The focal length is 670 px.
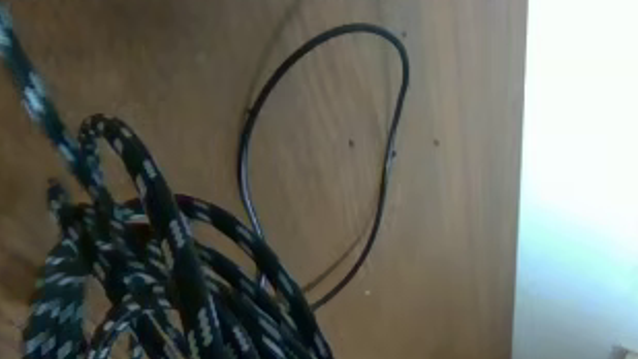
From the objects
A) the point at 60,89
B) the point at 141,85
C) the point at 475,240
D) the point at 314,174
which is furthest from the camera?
the point at 475,240

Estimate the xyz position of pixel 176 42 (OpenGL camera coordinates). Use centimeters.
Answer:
(-4.9, 4.7, -23.2)

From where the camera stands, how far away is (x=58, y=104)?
199 mm

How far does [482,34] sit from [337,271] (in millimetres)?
193

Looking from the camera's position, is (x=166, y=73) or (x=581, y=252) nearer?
(x=166, y=73)

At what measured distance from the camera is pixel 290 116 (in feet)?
0.997

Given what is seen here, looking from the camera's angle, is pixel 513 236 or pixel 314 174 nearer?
pixel 314 174

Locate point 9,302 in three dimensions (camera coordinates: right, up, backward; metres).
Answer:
(-0.098, -0.039, -0.203)

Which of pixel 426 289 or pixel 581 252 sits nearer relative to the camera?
pixel 426 289

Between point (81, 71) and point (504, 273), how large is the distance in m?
0.637

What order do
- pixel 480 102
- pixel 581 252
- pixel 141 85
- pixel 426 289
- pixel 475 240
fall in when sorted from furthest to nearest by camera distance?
pixel 581 252, pixel 475 240, pixel 426 289, pixel 480 102, pixel 141 85

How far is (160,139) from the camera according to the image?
0.239m

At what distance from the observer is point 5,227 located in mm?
194

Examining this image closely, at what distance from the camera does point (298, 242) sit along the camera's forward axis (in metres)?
0.346

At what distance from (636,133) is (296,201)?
13.98 inches

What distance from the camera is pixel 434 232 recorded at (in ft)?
1.701

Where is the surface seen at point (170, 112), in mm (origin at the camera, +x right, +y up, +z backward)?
(-53, 24, -239)

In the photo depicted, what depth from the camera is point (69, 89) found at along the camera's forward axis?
20.0 cm

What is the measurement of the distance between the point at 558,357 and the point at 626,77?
507 millimetres

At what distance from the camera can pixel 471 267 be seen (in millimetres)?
636

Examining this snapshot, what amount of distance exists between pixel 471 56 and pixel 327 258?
0.179 meters

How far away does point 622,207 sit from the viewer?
0.633 metres

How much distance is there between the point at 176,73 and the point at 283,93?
6.8cm
